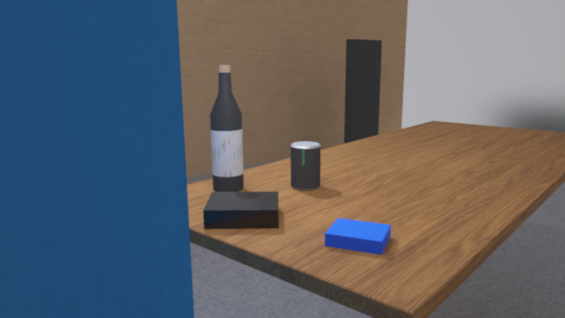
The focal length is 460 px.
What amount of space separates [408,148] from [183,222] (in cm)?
143.1

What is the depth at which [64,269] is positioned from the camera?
1.195 ft

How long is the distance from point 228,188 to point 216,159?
74 millimetres

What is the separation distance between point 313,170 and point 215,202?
0.290 m

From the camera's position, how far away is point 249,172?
129.2cm

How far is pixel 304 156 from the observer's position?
109.0cm

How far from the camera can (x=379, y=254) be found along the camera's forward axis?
75.3 cm

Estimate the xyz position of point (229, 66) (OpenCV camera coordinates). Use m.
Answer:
(-0.123, -0.215, 1.066)

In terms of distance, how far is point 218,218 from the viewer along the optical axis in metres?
0.865

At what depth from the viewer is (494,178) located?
1.214 metres

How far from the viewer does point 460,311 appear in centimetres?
197.5

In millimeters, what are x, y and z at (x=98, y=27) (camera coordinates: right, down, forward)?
(-107, -76, 265)

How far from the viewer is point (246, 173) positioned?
1.286 m

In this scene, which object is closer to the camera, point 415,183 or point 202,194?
point 202,194

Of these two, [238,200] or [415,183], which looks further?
[415,183]

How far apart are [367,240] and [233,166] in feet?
1.435

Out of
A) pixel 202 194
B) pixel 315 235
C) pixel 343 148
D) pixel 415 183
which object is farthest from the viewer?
pixel 343 148
